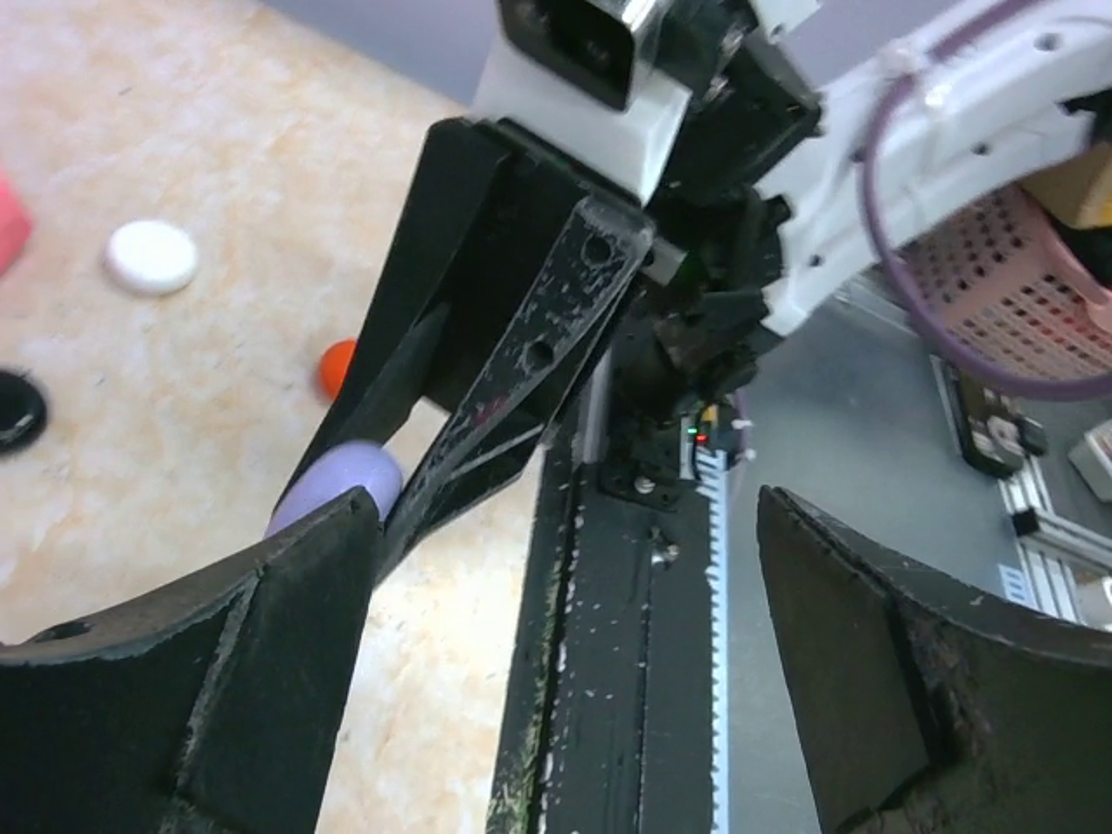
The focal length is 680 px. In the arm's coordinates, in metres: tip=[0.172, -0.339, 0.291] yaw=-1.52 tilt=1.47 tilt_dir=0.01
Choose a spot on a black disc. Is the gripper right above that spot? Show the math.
Black disc: pixel (21, 400)
Going straight down, the gripper lands at: (369, 718)
Offset right in the picture ≈ -0.202 m
Offset up in the picture ≈ 0.128 m
Picture right, in the arm's axes = (cos(yaw), sin(yaw)) = (cos(-1.52), sin(-1.52)) = (0.051, -0.999)
Picture up, in the arm's axes = (-sin(yaw), cos(yaw)) = (0.999, 0.051)
Move = offset right * picture right + offset up * picture up = -0.202 * (0.051, -0.999) + 0.128 * (0.999, 0.051) = (0.118, 0.208) m
New position = tip + move = (0.172, -0.339) + (0.118, 0.208) = (0.290, -0.131) m
Length of the move = sqrt(0.118^2 + 0.208^2) = 0.239 m
Lined up (within 0.02 m)? 0.239 >= 0.02, so no
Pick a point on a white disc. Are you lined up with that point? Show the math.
White disc: pixel (152, 256)
Going straight down, the gripper lands at: (369, 718)
Offset right in the picture ≈ -0.177 m
Offset up in the picture ≈ 0.240 m
Picture right, in the arm's axes = (cos(yaw), sin(yaw)) = (cos(-1.52), sin(-1.52)) = (0.051, -0.999)
Picture up, in the arm's axes = (-sin(yaw), cos(yaw)) = (0.999, 0.051)
Move = offset right * picture right + offset up * picture up = -0.177 * (0.051, -0.999) + 0.240 * (0.999, 0.051) = (0.231, 0.189) m
New position = tip + move = (0.172, -0.339) + (0.231, 0.189) = (0.403, -0.150) m
Length of the move = sqrt(0.231^2 + 0.189^2) = 0.298 m
Lined up (within 0.02 m)? 0.298 >= 0.02, so no
